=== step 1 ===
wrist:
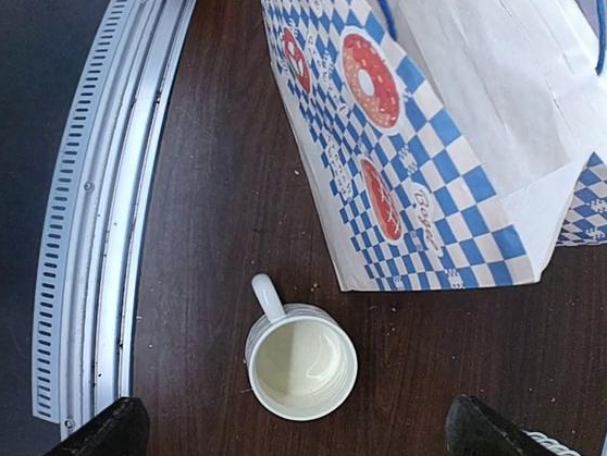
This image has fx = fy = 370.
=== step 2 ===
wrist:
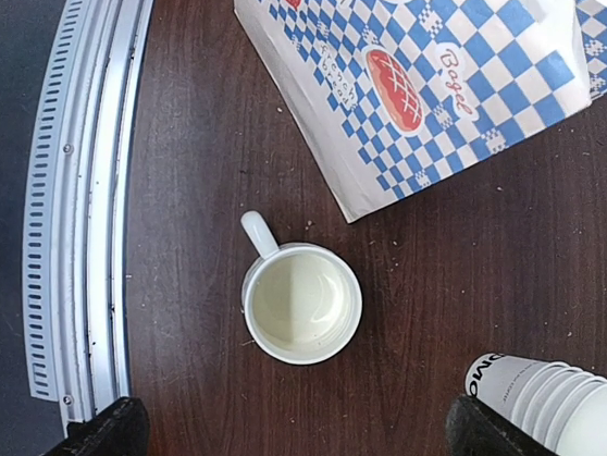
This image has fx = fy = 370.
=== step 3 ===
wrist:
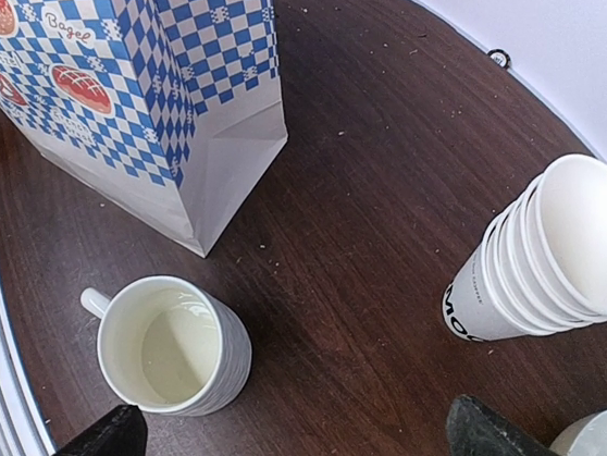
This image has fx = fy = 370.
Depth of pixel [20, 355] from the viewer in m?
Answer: 0.279 m
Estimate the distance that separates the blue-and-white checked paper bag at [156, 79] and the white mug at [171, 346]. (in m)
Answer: 0.210 m
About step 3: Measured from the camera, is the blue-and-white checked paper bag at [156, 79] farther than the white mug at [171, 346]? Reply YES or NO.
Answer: NO
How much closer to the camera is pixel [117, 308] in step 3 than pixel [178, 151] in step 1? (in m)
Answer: 0.156 m
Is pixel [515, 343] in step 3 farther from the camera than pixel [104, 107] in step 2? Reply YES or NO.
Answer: NO
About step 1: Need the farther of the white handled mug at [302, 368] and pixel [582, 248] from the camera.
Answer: pixel [582, 248]
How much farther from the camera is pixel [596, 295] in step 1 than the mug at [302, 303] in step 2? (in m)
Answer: 0.077 m
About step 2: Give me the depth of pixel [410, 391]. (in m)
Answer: 0.361 m
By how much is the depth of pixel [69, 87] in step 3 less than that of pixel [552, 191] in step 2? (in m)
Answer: 0.215 m
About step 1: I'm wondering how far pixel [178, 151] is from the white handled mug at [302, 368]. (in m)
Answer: 0.266 m
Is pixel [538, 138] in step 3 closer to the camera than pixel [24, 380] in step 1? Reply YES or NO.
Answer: NO
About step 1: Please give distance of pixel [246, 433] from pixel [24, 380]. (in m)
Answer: 0.270 m
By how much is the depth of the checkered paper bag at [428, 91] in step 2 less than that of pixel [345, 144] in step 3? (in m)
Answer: 0.211 m
